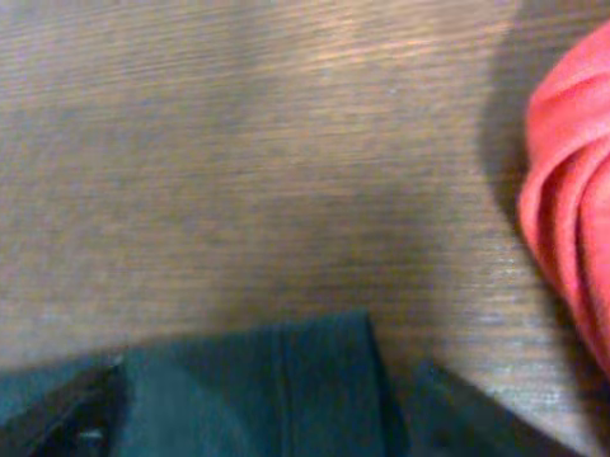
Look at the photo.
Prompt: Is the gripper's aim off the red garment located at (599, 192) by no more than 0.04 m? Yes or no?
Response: no

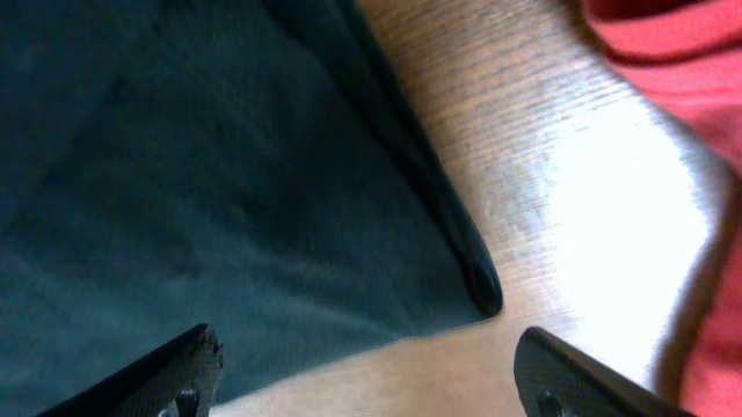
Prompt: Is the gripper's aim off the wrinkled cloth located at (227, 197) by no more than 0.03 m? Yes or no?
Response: no

